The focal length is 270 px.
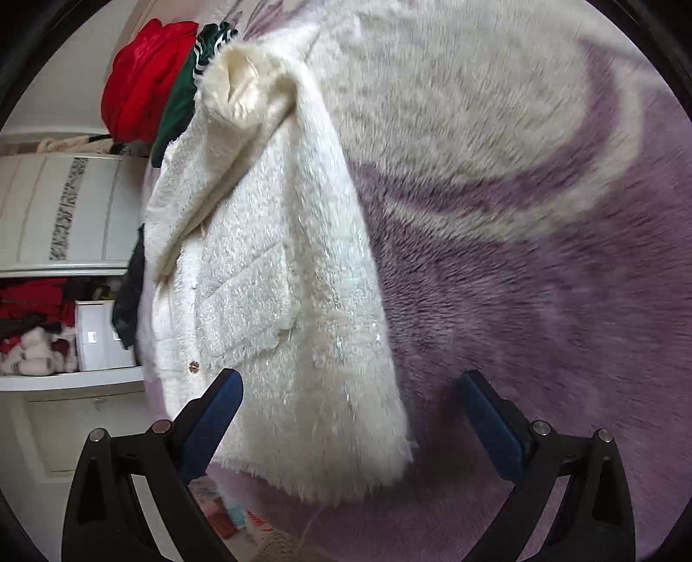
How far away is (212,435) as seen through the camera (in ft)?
0.258

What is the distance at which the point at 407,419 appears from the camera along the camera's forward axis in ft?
0.367

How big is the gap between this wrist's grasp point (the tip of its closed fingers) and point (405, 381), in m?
0.031

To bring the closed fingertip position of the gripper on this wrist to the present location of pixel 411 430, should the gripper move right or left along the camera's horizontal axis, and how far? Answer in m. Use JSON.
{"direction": "right", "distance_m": 0.029}

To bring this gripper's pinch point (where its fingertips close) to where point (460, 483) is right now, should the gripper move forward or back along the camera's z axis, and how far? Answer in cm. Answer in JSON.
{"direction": "back", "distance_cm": 3.6}

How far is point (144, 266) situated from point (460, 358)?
980 millimetres

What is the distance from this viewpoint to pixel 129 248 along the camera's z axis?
125.0 centimetres

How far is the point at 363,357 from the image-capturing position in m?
0.118

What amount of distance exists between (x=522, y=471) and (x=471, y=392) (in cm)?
4.0

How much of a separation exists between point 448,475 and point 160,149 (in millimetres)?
655

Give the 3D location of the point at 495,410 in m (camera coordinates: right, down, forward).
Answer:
(0.049, 0.039, 0.074)

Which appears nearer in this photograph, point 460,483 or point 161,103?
point 460,483

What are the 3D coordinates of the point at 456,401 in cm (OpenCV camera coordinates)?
(4.6, 4.5, 10.1)

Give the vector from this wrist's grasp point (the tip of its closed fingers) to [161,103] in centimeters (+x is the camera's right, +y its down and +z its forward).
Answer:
(-74.7, -79.6, 52.5)

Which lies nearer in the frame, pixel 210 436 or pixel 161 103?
pixel 210 436

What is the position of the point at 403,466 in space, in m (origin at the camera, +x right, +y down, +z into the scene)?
(0.027, 0.086, 0.111)

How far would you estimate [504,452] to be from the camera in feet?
0.210

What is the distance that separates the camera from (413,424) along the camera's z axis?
11.0 cm

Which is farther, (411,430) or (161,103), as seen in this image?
(161,103)

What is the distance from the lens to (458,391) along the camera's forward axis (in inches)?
3.95

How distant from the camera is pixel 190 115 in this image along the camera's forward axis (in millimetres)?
340

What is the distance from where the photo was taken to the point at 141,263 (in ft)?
2.335

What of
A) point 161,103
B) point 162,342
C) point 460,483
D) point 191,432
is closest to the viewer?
point 191,432

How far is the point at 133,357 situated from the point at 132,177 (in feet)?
4.023

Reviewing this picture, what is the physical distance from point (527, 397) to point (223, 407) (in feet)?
0.393

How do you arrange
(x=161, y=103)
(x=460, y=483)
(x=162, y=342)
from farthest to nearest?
(x=161, y=103) > (x=162, y=342) > (x=460, y=483)
